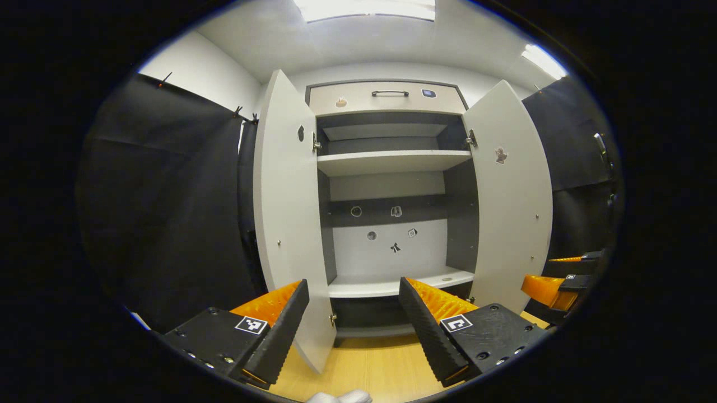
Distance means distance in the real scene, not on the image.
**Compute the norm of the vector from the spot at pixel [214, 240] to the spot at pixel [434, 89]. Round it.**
About 115 cm.

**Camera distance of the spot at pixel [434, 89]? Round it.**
It's roughly 44 cm from the lens.

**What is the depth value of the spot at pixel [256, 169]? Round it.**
The depth is 21 cm.

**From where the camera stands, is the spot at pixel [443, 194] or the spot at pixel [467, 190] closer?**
The spot at pixel [467, 190], by the look of it.

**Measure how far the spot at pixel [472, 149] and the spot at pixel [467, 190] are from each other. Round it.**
They're about 15 cm apart.

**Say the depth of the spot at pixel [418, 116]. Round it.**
I'd say 47 cm.

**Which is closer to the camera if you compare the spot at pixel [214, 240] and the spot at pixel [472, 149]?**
The spot at pixel [472, 149] is closer to the camera.

